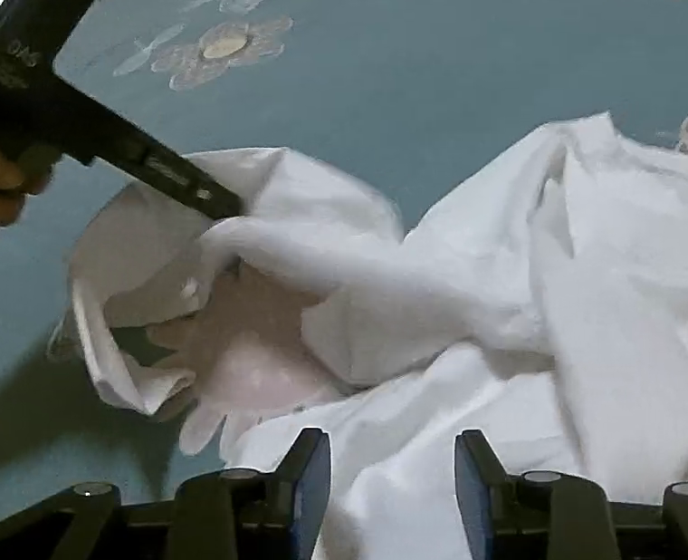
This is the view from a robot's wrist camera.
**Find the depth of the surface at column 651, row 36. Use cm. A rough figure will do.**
52 cm.

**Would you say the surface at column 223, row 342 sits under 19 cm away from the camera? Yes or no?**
No.

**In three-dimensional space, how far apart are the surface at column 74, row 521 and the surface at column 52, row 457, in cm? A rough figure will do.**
26 cm.

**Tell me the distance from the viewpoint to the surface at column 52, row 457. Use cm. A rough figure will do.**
31 cm.

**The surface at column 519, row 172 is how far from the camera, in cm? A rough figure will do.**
37 cm.

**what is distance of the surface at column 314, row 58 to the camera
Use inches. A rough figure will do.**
25 in.

